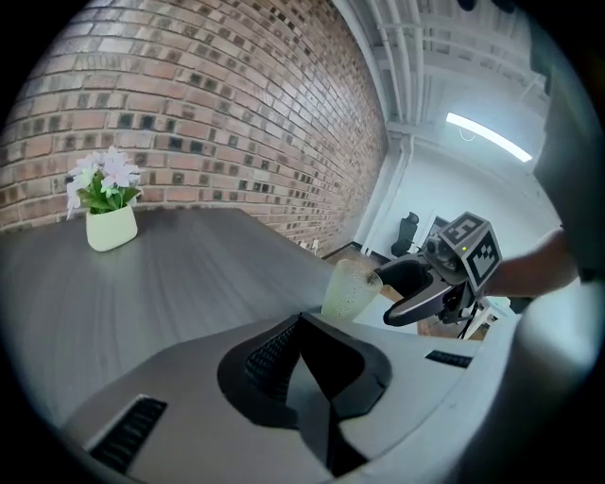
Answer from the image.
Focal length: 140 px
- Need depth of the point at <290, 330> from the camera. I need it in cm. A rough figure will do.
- 9 cm
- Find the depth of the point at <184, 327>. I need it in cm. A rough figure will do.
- 13 cm
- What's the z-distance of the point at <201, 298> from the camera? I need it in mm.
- 185 mm
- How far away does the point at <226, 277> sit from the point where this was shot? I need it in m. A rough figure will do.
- 0.24 m
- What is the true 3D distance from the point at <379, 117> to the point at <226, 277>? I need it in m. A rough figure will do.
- 2.50 m
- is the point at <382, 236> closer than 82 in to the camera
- No
